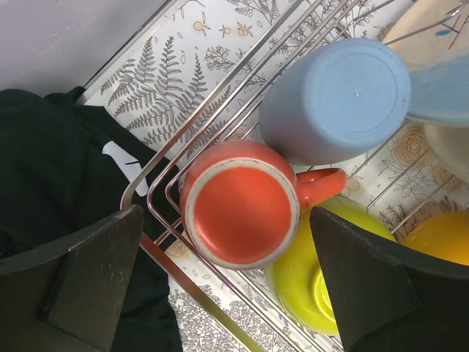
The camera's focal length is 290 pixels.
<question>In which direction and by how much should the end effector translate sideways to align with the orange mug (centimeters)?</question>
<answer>Right by 0.9 centimetres</answer>
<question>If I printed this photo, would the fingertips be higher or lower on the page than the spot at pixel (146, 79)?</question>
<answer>Lower</answer>
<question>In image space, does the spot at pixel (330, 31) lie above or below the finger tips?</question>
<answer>Above</answer>
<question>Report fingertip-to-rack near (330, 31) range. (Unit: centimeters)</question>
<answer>Roughly 20.7 centimetres</answer>
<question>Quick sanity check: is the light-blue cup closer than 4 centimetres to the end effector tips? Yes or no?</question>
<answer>No</answer>
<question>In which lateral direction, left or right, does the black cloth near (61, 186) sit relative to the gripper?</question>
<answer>Left</answer>
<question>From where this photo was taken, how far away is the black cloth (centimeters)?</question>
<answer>Roughly 18.8 centimetres</answer>
